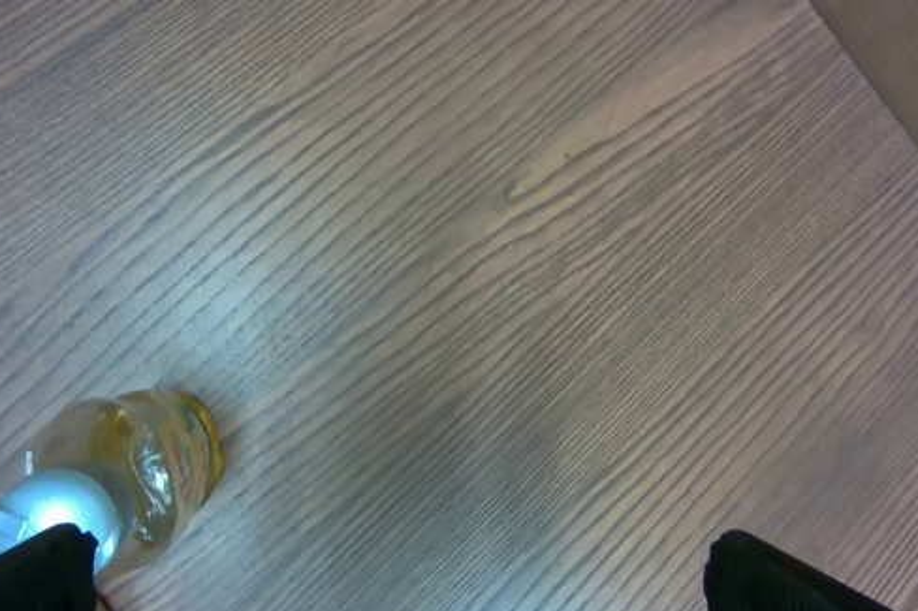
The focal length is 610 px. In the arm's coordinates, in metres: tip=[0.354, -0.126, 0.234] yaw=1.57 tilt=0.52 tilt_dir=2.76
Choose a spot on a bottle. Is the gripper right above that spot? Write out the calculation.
Bottle: at (123, 461)
Where the gripper would land: (325, 423)
Error right in the image: about -0.069 m
Error up in the image: about 0.001 m
Image right, in the arm's axes = (cos(yaw), sin(yaw)) = (cos(1.57), sin(1.57)) = (0.001, 1.000)
Image up, in the arm's axes = (-sin(yaw), cos(yaw)) = (-1.000, 0.001)
Move = error right * image right + error up * image up = -0.069 * (0.001, 1.000) + 0.001 * (-1.000, 0.001) = (-0.001, -0.069) m
Goal = tip + move = (0.354, -0.126) + (-0.001, -0.069) = (0.353, -0.195) m
Distance to move = sqrt((-0.001)^2 + (-0.069)^2) = 0.069 m
Lined up (within 0.02 m)? 0.069 >= 0.02, so no
